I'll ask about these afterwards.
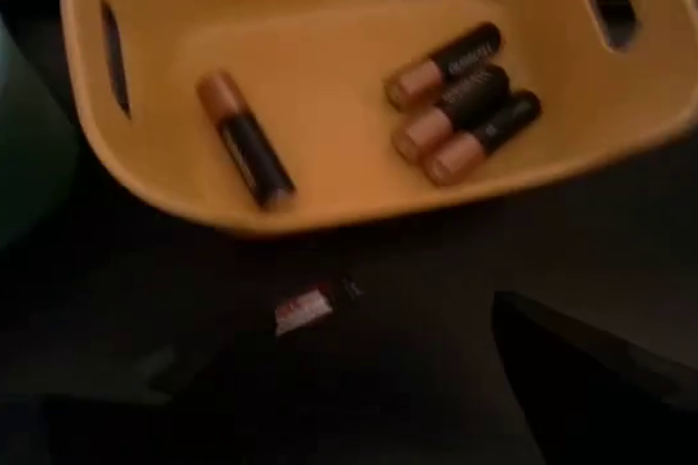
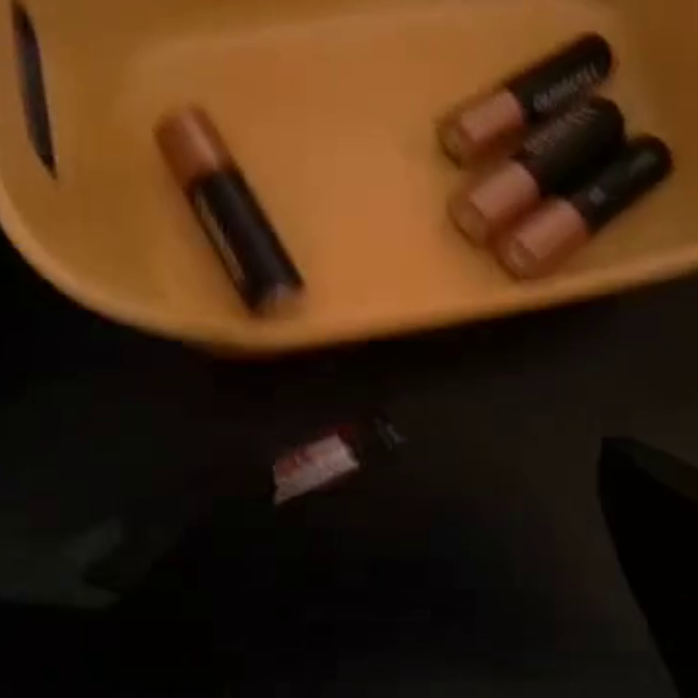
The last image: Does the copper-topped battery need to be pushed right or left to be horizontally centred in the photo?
Left

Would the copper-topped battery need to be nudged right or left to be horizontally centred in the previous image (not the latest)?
Left

